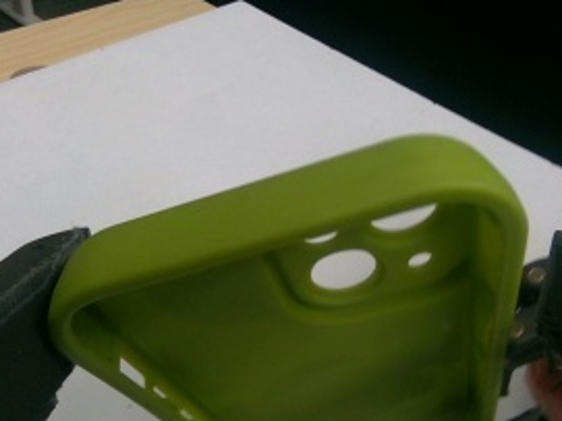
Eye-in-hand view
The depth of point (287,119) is 38 cm.
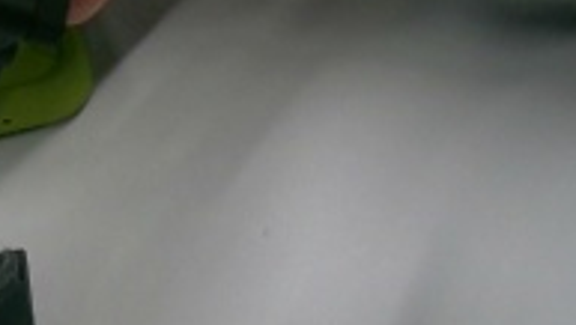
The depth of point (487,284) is 17 cm.
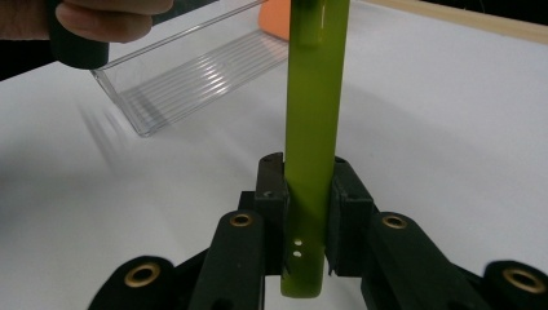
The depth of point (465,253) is 16 cm.
